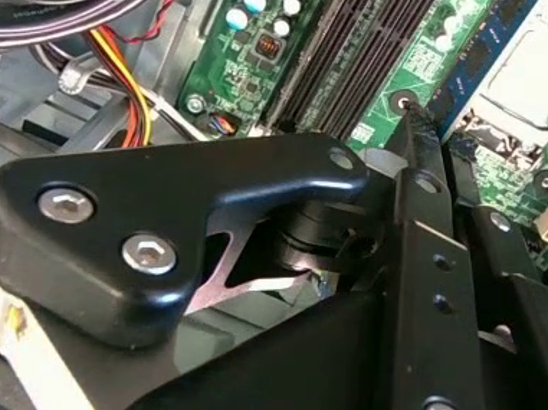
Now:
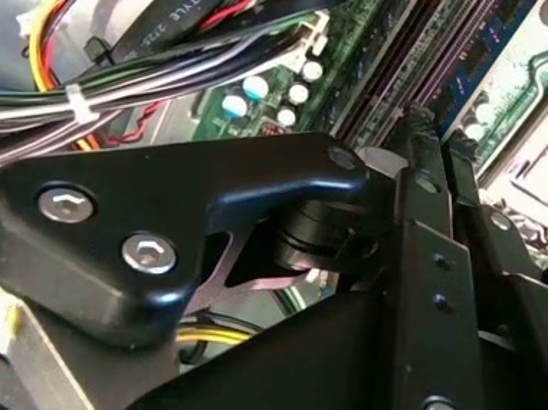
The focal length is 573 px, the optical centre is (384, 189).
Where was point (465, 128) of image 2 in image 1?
[436, 40]
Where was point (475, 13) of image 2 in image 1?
out of view
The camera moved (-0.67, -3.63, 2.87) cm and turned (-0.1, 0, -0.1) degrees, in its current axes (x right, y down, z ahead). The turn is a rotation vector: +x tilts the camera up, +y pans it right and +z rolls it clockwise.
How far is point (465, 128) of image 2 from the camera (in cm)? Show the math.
In image 1: (436, 40)
Lens distortion: small
Corrected for the turn = (436, 40) rotated by (0.1, 0, 0.1) degrees = (436, 39)
Parallax in y = 39 - 128 = -89 px
Pixels from centre = 39 - 189 = -150 px
Depth = (focal length · move down - pixels from centre · move ahead) / parallax = (573 · (-3.63) - (-150) · 2.87) / (-89) = (-2079.99 - (-430.5)) / (-89) = -1649.49 / (-89) = 18.5 cm
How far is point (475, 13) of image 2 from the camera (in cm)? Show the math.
In image 1: out of view, so can't triangulate
Depth by eye ≈ 16.6 cm
